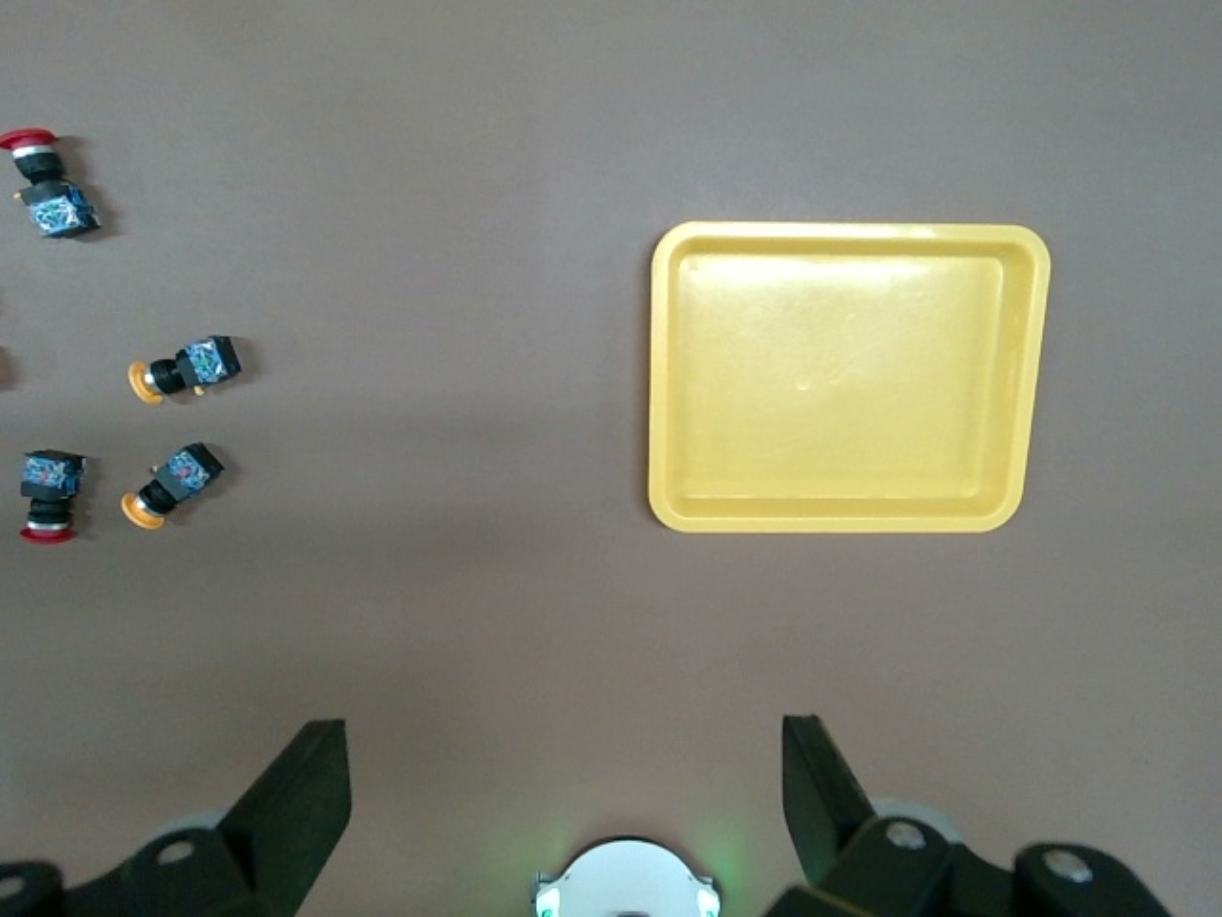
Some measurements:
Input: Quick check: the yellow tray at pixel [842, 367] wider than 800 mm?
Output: No
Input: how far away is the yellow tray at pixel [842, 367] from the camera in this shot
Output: The camera is 655 mm from the yellow tray at pixel [842, 367].
